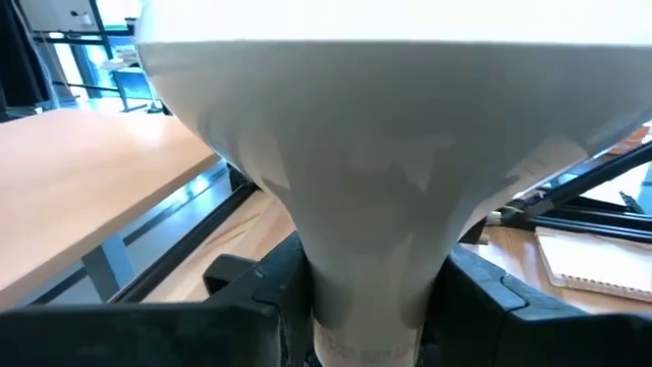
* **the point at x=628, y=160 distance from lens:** 19.0 inches.
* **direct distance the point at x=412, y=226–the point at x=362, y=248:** 0.4 inches.
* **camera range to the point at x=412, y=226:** 2.4 inches.
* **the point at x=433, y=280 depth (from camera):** 3.1 inches.
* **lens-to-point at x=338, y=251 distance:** 2.7 inches.
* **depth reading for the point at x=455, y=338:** 2.8 inches.
